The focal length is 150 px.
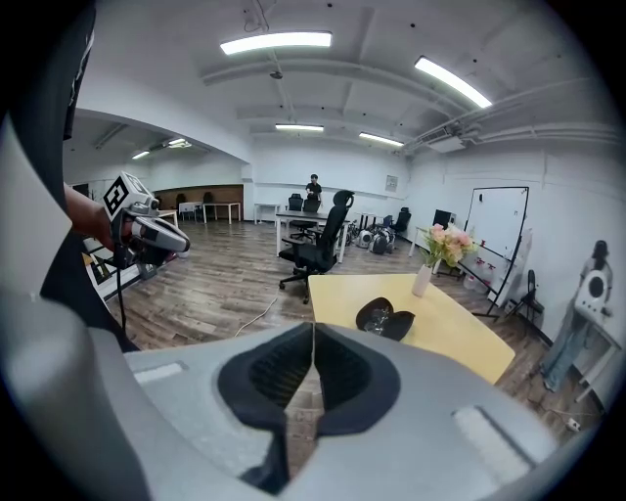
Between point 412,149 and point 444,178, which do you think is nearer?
point 444,178

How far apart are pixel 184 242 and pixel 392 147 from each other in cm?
605.1

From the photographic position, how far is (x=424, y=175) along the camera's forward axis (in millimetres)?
3957

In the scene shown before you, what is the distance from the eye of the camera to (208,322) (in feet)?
3.596

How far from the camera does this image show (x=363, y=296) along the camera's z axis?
0.523 metres

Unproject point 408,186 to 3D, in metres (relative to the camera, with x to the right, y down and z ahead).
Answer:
(3.622, -2.503, 4.857)

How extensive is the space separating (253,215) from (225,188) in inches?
65.14

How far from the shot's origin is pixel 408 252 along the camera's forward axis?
366.3 cm

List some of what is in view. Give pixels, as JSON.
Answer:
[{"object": "distant person", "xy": [313, 185]}, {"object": "glasses case", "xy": [385, 318]}]

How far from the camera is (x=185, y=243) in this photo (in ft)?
0.690

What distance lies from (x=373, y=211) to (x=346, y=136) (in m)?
2.764

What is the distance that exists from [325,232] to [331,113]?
3944 mm

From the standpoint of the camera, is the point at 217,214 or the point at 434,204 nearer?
the point at 434,204

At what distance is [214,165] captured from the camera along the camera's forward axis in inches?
179.94

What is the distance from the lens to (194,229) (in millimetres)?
3869

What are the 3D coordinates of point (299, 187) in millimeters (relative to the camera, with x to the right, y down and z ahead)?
(-504, -2256, 4947)

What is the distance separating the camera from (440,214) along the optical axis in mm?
2783

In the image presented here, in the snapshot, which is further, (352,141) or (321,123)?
(352,141)
